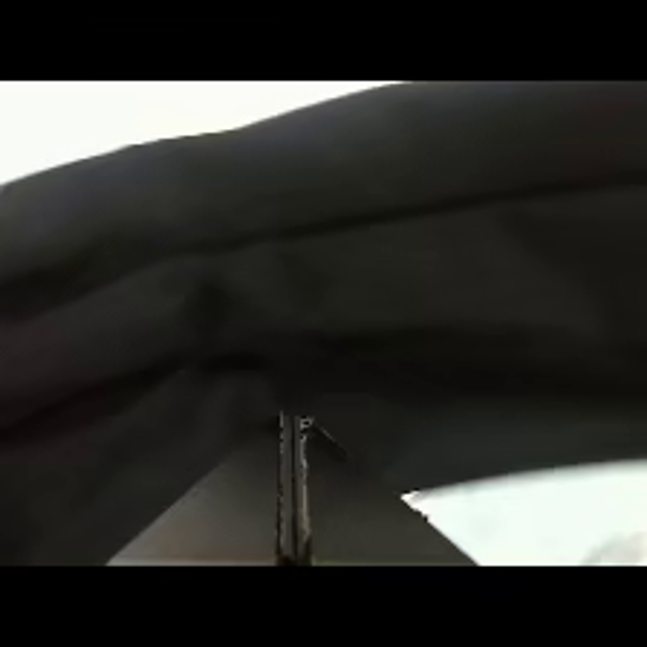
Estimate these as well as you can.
Question: More than 4.4 inches between the camera and the spot at (157,116)? Answer yes or no.
Answer: yes

Question: How far is the spot at (70,114) from where the picture was taken, in inches? Leave out the unit.
Answer: 10.1

Question: At what distance from the camera does the spot at (116,102) appear, in inches? Leave out the unit.
Answer: 10.5

